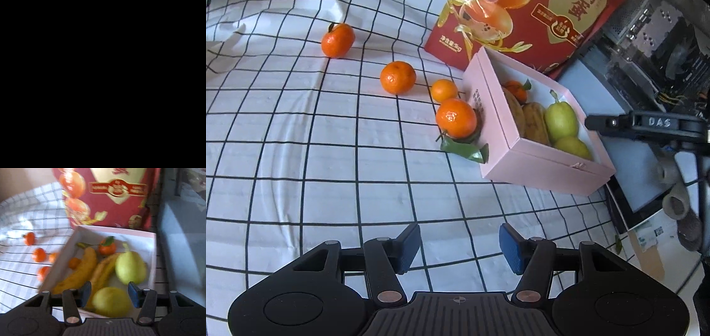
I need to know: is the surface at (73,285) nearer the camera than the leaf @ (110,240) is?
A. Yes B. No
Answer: A
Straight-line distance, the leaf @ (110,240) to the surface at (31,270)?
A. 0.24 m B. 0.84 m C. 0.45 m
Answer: A
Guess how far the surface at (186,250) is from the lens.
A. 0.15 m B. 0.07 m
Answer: A
